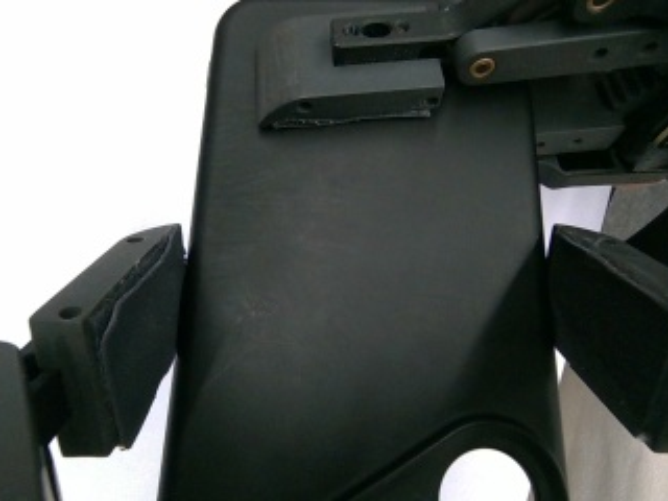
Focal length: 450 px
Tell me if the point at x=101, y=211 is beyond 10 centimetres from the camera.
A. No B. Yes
B
